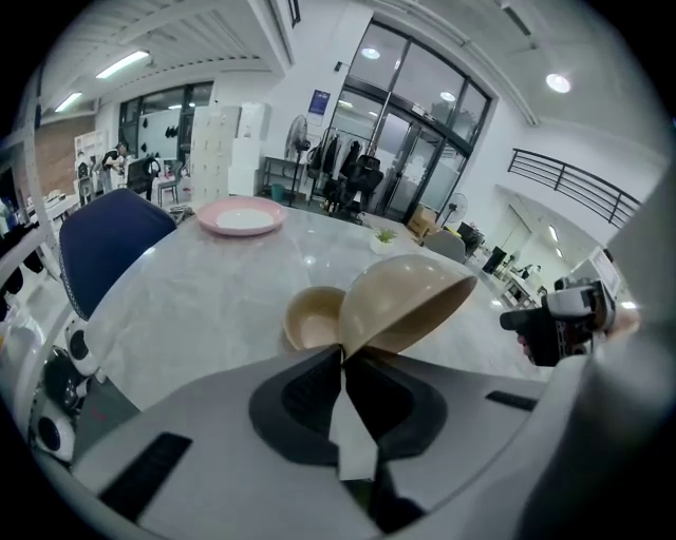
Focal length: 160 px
[request] Which is more close to camera, the spot at (473, 222) or the spot at (477, 314)? Reply in plain English.
[reply] The spot at (477, 314).
[request] What's the range from the camera to the spot at (405, 162)? Roughly is fine. Reply in plain English.
[reply] Roughly 11 feet from the viewpoint.
[request] The spot at (214, 329) is it farther from camera than the pink plate at (243, 215)? Yes or no?
[reply] no
[request] Along the viewing direction, how far away is the spot at (375, 219)? Roughly is fine. Reply in plain English.
[reply] 12 feet.
[request] Let me know the depth of the spot at (365, 223). Roughly is fine. Reply in plain English.
[reply] 10 feet, roughly.
[request] Give the 3D distance separating the pink plate at (243, 215) and the spot at (477, 271). Roughly is fine. Reply in plain English.
[reply] That's roughly 18 feet.
